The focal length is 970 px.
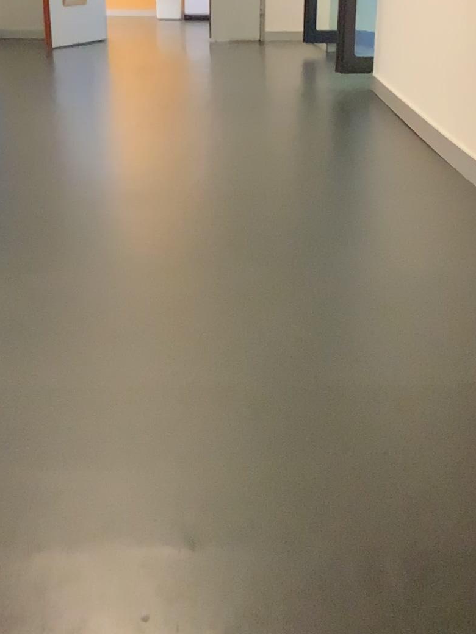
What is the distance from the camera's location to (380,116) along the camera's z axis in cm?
437

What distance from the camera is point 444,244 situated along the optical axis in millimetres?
2492

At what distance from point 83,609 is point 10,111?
3.73 meters

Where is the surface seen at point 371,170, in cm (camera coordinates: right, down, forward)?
(46, -50, 332)

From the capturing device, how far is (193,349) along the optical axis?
182 cm

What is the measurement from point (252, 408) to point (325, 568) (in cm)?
45

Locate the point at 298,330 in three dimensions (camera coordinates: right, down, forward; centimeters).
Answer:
(12, 3, 192)

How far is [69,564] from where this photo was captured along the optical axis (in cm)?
118

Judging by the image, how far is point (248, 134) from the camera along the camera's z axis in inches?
154

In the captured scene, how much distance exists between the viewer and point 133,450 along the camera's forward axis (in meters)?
1.45

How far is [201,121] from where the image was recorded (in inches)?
166

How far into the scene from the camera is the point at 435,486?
53.3 inches

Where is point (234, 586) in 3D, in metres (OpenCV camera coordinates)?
(0.00, 0.31, 1.14)

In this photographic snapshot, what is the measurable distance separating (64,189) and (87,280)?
901 mm

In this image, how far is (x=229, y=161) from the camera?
135 inches
